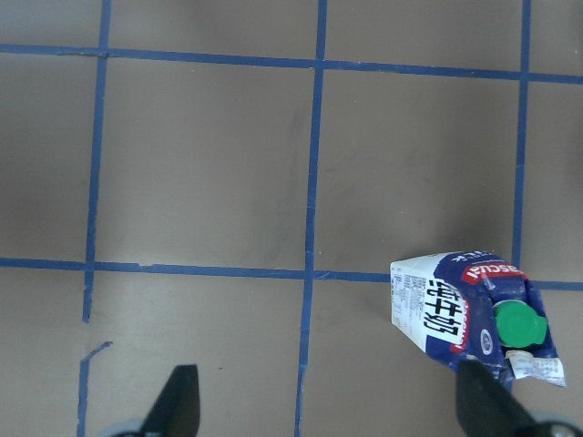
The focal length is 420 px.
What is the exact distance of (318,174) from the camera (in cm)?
47.9

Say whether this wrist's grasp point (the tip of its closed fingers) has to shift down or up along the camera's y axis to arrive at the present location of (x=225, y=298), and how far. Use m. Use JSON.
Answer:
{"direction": "down", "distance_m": 0.032}

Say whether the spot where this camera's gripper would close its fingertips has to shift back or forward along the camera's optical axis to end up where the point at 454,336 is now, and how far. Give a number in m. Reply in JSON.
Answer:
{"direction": "forward", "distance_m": 0.186}

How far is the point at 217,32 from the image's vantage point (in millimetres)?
475

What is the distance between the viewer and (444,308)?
0.359 m

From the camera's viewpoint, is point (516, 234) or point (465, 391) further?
point (516, 234)

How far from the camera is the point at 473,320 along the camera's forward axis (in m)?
0.320

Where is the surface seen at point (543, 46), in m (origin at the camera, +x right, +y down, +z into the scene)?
(0.288, -0.198, 0.485)

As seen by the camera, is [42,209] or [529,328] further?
[42,209]

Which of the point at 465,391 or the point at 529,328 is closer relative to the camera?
the point at 465,391

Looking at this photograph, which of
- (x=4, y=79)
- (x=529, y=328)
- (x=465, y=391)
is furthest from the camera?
(x=4, y=79)

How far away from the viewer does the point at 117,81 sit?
47.2 cm

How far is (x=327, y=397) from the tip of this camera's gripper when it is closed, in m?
0.353

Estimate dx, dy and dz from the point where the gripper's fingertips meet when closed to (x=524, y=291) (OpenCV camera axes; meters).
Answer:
(0.156, -0.004, 0.148)

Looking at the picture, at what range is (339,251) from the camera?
0.480m

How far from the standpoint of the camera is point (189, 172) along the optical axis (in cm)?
47.5

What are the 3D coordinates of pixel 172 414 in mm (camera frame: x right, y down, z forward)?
(-33, 53, 114)

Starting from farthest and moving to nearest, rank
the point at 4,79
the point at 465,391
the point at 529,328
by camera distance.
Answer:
the point at 4,79
the point at 529,328
the point at 465,391

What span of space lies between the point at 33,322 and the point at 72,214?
12.9 centimetres

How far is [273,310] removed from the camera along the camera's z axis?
47.9 cm

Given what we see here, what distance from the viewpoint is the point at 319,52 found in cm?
47.8

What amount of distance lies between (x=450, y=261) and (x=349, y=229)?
0.466ft

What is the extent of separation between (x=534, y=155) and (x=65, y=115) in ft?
1.748

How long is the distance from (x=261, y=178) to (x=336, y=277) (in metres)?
0.140

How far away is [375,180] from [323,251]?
0.328ft

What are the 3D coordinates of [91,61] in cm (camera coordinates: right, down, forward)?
(-22.5, -17.5, 47.1)

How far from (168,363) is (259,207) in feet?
0.669
